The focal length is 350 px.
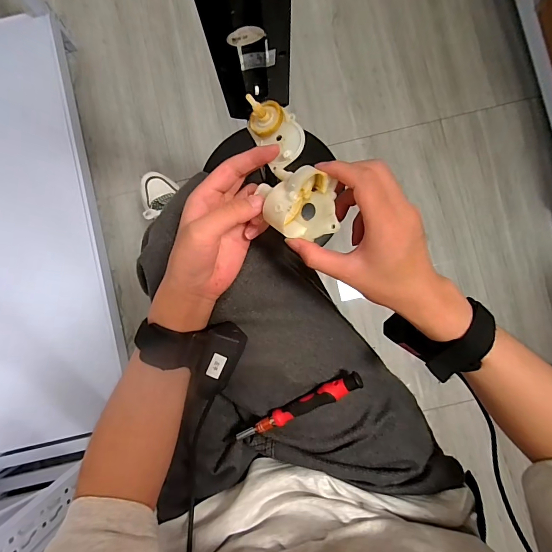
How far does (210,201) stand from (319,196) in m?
0.091

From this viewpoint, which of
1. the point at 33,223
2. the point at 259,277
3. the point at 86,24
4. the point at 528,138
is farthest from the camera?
the point at 86,24

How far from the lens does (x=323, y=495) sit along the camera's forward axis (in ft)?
1.137

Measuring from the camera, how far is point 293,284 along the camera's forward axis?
366 millimetres

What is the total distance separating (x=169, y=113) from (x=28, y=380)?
84.5 cm

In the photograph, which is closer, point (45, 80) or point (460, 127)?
point (45, 80)

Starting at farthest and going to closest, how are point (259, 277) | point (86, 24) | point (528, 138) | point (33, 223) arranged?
1. point (86, 24)
2. point (528, 138)
3. point (33, 223)
4. point (259, 277)

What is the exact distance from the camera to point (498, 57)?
39.82 inches

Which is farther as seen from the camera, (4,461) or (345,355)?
(4,461)

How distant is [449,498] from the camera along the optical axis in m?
0.362

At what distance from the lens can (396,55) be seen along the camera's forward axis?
1.052 m

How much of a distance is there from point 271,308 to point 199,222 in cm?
12.0

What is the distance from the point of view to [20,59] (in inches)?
35.92

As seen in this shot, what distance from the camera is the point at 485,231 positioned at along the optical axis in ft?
3.218

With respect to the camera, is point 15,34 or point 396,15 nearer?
point 15,34

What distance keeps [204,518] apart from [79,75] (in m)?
1.243

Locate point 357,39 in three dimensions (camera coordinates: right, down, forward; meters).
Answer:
(0.247, -0.717, 1.051)

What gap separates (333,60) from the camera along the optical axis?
1.053m

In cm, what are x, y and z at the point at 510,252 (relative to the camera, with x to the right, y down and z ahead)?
(66.0, -6.6, 97.5)

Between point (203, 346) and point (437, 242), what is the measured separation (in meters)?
0.862

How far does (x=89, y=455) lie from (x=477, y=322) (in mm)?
358

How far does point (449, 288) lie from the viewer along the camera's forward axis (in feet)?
0.971

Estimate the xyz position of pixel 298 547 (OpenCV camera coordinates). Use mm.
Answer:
(21, 248, 316)
